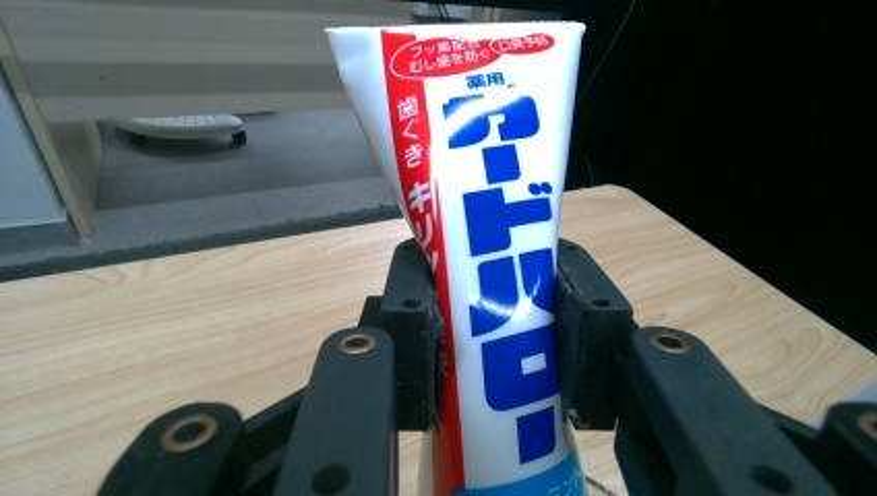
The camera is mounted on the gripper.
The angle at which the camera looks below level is 37 deg.
